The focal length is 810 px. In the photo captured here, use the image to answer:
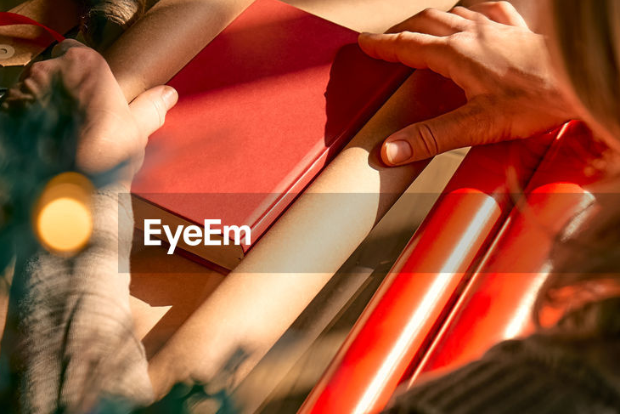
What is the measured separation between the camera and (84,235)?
363 millimetres

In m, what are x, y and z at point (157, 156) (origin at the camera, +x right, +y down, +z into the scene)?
(-0.07, -0.02, 0.38)

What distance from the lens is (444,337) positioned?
0.75 meters

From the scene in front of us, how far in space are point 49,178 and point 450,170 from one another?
76 centimetres

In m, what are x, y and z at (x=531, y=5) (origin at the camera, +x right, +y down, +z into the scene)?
(0.26, -0.23, 0.96)

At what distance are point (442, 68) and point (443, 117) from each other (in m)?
0.07

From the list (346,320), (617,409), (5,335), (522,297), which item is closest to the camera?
(617,409)

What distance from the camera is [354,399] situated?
682 mm

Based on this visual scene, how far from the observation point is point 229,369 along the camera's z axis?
1.07 feet

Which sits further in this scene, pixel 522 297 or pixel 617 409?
pixel 522 297

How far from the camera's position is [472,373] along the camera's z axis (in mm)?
486

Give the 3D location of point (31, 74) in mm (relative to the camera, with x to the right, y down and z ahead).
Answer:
(-275, -131, 792)

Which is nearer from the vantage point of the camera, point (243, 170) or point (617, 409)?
point (617, 409)

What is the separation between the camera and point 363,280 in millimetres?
1083

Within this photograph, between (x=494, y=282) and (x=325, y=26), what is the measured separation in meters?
0.34

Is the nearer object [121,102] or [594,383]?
[594,383]

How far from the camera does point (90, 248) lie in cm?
67

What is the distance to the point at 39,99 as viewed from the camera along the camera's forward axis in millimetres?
349

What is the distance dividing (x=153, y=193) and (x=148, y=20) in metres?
0.24

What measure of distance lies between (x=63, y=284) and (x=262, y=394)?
229 millimetres

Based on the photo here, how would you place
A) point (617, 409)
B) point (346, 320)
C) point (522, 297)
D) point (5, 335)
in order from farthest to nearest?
point (346, 320) > point (522, 297) > point (5, 335) > point (617, 409)

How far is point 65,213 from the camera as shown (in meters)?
0.33

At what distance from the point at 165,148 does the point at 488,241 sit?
0.47 meters
